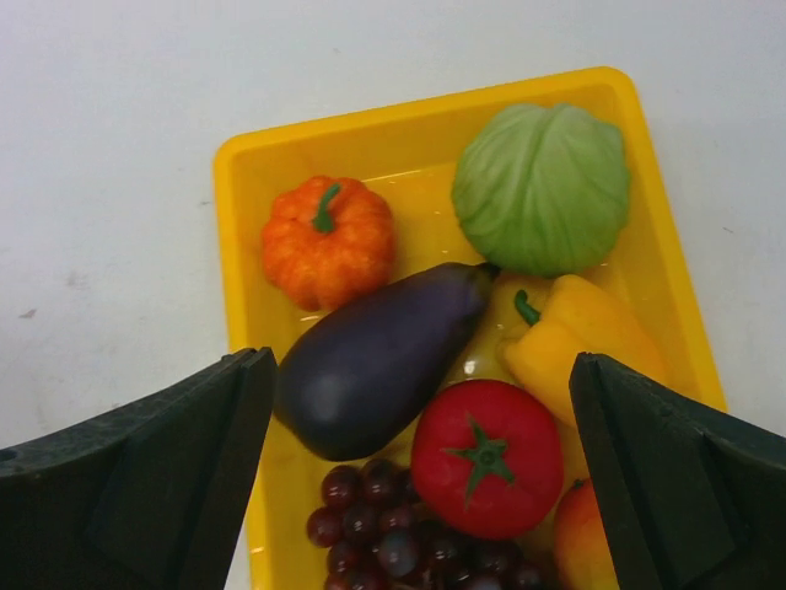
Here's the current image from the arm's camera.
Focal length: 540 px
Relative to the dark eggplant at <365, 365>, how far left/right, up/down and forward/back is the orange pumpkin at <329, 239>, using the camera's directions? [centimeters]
left: 2.4 cm; up: 6.7 cm; forward: 3.3 cm
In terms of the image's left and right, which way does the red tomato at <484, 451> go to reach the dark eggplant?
left
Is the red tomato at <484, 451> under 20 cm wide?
yes
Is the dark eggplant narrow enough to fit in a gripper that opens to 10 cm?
yes
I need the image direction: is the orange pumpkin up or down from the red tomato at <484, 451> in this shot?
up
